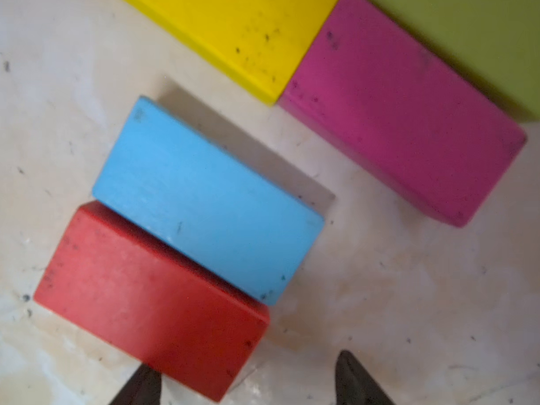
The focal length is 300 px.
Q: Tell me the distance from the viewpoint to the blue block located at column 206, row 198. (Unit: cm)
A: About 7.7 centimeters from the camera.
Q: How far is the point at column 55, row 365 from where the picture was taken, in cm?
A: 9.3 centimeters or so.
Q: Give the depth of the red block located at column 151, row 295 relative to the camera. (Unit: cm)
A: Around 7.7 centimeters.
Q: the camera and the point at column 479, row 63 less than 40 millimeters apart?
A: nope
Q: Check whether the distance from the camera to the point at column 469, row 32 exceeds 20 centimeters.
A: nope
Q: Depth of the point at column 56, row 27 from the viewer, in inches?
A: Looks like 3.2 inches.
